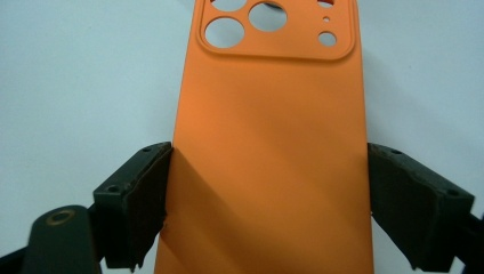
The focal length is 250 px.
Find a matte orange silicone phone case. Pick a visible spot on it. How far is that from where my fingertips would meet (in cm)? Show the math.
Where the fingertips would meet: at (261, 151), depth ≈ 11.2 cm
Matte orange silicone phone case: at (267, 195), depth ≈ 7.9 cm
Forward = object depth − fingertip depth = 7.9 − 11.2 = -3.3 cm
Right of the fingertips ≈ -0.1 cm
Down from the fingertips ≈ 1.2 cm
Distance = √(forward² + right² + down²) = √((-3.3)² + (-0.1)² + 1.2²) = 3.5 cm
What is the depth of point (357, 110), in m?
0.084
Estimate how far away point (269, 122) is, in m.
0.084
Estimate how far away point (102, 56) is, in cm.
17.7
